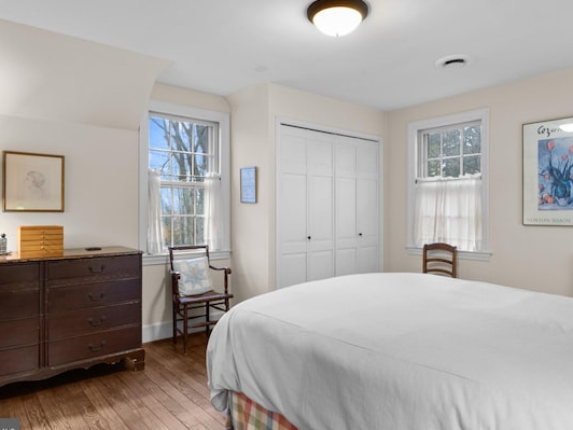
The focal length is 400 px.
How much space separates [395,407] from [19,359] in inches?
102

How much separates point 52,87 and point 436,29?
293 centimetres

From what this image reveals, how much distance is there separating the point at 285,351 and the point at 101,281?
75.6 inches

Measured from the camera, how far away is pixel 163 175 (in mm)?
4036

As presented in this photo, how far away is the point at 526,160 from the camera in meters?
3.78

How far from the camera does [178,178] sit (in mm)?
4168

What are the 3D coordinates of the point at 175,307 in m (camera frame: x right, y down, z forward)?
(-1.06, 0.88, 3.83)

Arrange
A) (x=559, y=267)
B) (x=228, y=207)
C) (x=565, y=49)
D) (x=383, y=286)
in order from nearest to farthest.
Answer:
(x=383, y=286) < (x=565, y=49) < (x=559, y=267) < (x=228, y=207)

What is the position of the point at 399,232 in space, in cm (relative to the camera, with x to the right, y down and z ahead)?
(139, 21, 495)

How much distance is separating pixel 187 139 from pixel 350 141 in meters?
1.85

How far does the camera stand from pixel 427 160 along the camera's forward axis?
4729 mm

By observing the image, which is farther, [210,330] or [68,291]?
[210,330]

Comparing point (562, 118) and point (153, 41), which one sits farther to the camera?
point (562, 118)

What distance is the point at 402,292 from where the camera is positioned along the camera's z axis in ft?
7.99

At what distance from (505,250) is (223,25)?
3298mm

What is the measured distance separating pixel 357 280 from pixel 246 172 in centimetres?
194

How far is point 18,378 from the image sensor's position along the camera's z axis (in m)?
2.72

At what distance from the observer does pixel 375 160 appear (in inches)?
197

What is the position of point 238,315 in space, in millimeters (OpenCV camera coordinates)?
(-251, 525, 2116)

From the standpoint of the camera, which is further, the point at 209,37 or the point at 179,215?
the point at 179,215

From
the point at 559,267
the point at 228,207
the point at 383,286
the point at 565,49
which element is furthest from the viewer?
the point at 228,207

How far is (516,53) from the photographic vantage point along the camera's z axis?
10.3 ft

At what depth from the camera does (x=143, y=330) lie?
3869 mm
